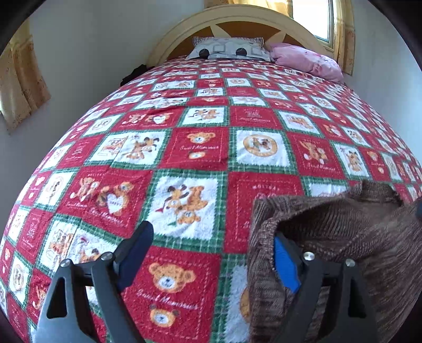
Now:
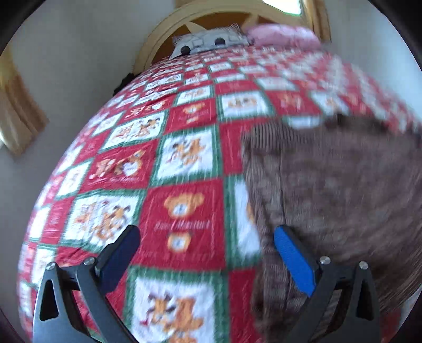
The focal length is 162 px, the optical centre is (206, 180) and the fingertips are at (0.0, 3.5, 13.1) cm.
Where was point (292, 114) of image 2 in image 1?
[315, 175]
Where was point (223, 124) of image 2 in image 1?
[233, 173]
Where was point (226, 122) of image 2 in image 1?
[237, 170]
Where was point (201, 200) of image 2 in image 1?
[192, 279]
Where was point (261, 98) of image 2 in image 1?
[283, 143]
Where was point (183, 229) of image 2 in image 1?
[168, 305]
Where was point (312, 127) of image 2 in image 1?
[333, 198]
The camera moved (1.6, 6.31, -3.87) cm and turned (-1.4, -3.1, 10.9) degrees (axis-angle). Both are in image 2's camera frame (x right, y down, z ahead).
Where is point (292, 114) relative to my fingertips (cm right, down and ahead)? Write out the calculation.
Match in image 1: (315, 175)
Lens distortion: too large to triangulate
Depth by eye ≈ 21.4 cm
Right of the camera ≈ 13.6 cm
Down from the camera ≈ -10.3 cm
Offset = (right, down, depth) - fingertips = (13.6, -10.3, 21.4) - (0.0, 3.5, 13.1) = (13.6, -13.8, 8.3) cm
Between the fingers? no
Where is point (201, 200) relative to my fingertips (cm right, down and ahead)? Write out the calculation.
Match in image 1: (192, 279)
Lens distortion: too large to triangulate
Depth by eye ≈ 16.4 cm
Right of the camera = (x - centre x) × depth / focal length = (201 - 206) × 16.4 / 162 = -0.5 cm
Down from the camera = (y - centre y) × depth / focal length = (200 - 180) × 16.4 / 162 = 2.0 cm
Offset = (right, down, depth) - fingertips = (-0.5, 2.0, 16.4) - (0.0, 3.5, 13.1) = (-0.5, -1.5, 3.3) cm
Between the fingers? no
